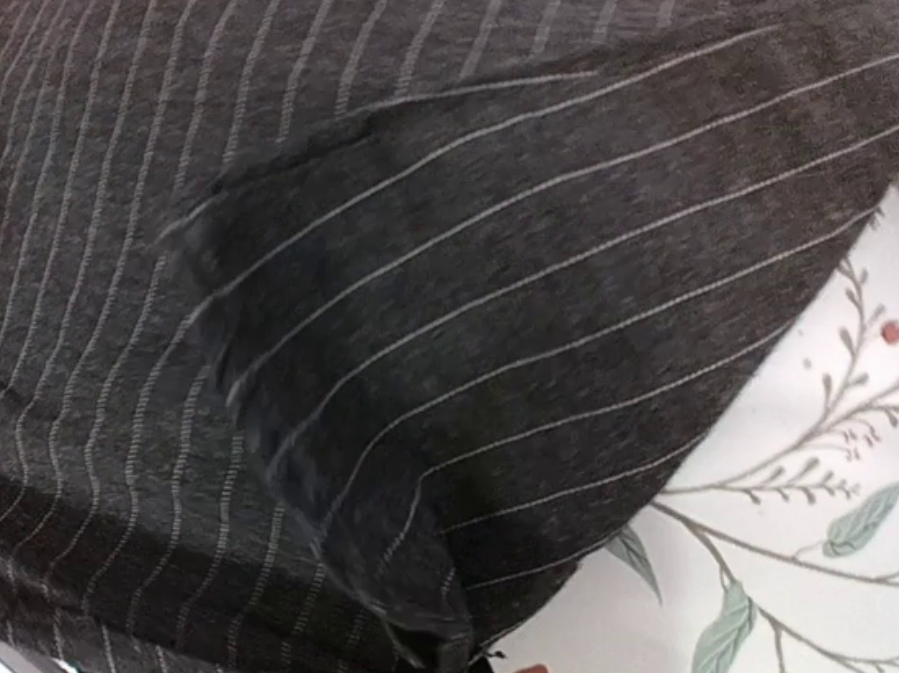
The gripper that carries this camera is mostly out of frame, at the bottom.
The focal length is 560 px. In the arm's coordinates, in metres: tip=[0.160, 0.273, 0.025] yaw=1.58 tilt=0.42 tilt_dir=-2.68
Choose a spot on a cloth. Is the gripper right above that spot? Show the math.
Cloth: at (102, 526)
Going straight down, the gripper lands at: (452, 631)
Offset right in the image ~ -0.086 m
Offset up in the image ~ 0.016 m
Image right, in the arm's axes = (cos(yaw), sin(yaw)) = (cos(1.58), sin(1.58)) = (-0.009, 1.000)
Image up, in the arm's axes = (-sin(yaw), cos(yaw)) = (-1.000, -0.009)
Move = offset right * image right + offset up * image up = -0.086 * (-0.009, 1.000) + 0.016 * (-1.000, -0.009) = (-0.015, -0.086) m
Target = tip + move = (0.160, 0.273) + (-0.015, -0.086) = (0.145, 0.187) m
Distance to move = sqrt((-0.015)**2 + (-0.086)**2) = 0.087 m
Lined up (within 0.02 m)? 0.087 >= 0.02, so no
